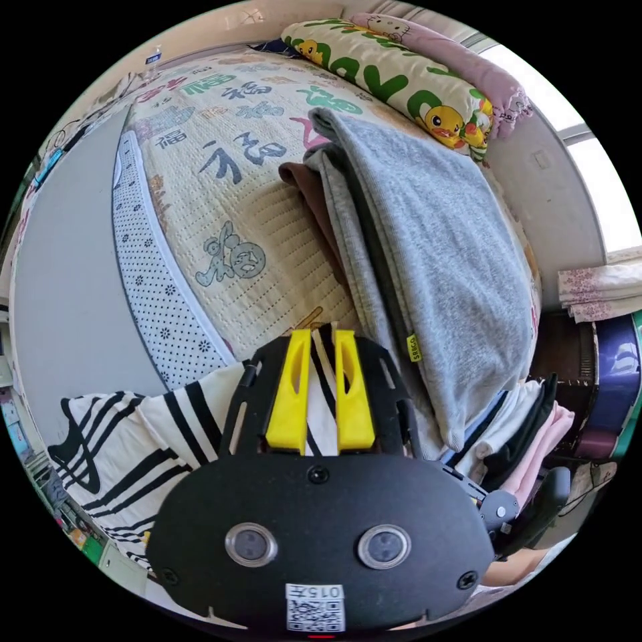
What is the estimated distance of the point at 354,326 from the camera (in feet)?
0.619

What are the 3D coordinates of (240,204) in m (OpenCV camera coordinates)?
(-0.088, -0.127, 0.159)

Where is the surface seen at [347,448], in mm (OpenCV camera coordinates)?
(8, 45, 61)

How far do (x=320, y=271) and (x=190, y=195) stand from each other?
0.173 meters

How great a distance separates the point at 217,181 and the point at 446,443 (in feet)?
1.329

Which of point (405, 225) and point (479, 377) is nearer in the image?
point (405, 225)

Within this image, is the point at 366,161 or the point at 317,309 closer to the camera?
the point at 366,161

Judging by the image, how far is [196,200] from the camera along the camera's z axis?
0.477 feet

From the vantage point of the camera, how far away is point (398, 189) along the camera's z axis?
12.5cm

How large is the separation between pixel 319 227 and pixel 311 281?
5.9cm

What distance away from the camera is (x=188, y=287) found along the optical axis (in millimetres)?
143

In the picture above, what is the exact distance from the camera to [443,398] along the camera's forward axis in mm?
157

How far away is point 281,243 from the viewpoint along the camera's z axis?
0.560ft

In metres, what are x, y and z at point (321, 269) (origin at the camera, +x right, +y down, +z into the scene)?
(-0.004, -0.058, 0.182)

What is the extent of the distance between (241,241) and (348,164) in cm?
11.9

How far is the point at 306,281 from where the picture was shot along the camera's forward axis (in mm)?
177

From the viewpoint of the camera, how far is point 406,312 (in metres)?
0.146

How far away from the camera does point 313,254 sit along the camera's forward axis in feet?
0.591

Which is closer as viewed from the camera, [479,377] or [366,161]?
[366,161]

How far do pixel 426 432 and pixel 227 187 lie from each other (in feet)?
1.140

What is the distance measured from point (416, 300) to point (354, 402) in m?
0.105
